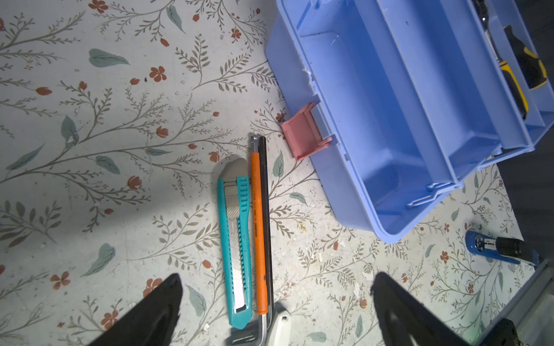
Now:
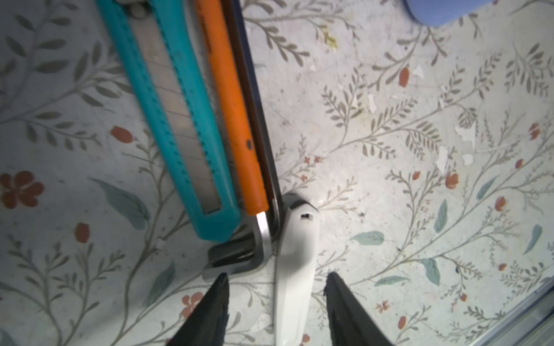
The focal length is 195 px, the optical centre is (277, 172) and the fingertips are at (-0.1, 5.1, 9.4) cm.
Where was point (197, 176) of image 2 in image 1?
[238, 290]
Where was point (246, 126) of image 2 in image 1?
[264, 266]
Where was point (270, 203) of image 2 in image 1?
[268, 308]
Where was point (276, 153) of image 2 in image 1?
[274, 279]
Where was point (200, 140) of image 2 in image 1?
[243, 272]
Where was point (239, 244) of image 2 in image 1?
[248, 332]
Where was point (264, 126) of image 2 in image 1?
[271, 264]
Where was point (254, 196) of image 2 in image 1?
[262, 304]
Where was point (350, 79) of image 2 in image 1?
[311, 245]
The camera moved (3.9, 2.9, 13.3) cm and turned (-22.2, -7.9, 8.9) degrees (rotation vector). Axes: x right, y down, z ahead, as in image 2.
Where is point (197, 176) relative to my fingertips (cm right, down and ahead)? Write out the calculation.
In image 1: (238, 290)
Lens distortion: small
With the camera's turn undone = (238, 290) rotated by (22.2, 7.9, -8.9) degrees = (280, 204)
Parallax in x = 280 - 197 = 83 px
Pixels from centre = 280 - 277 = 3 px
Depth = (focal length · move right - pixels from centre · move ahead) / parallax = (195 · 3.9 - 3 · 13.3) / 83 = (760.5 - 39.9) / 83 = 720.6 / 83 = 8.7 cm
Right of the camera = (x - centre x) · depth / focal length = (197 - 277) · 8.7 / 195 = -3.6 cm
Down from the camera = (y - centre y) · depth / focal length = (176 - 172) · 8.7 / 195 = 0.2 cm
From the fingertips = (right, down, depth) - fingertips = (-3.6, 0.2, 8.7) - (-0.1, 5.1, 9.4) = (-3.5, -4.9, -0.7) cm
Would closing now pinch that exact spot? no
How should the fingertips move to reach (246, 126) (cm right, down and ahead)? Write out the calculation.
In image 1: (264, 266)
Lens distortion: small, but non-square pixels can throw off triangulation
Depth by eye ≈ 8.9 cm
Right of the camera = (x - centre x) · depth / focal length = (246 - 277) · 8.9 / 195 = -1.4 cm
Down from the camera = (y - centre y) · depth / focal length = (126 - 172) · 8.9 / 195 = -2.1 cm
From the fingertips = (right, down, depth) - fingertips = (-1.4, -2.1, 8.9) - (-0.1, 5.1, 9.4) = (-1.3, -7.2, -0.5) cm
Would closing now pinch that exact spot? no
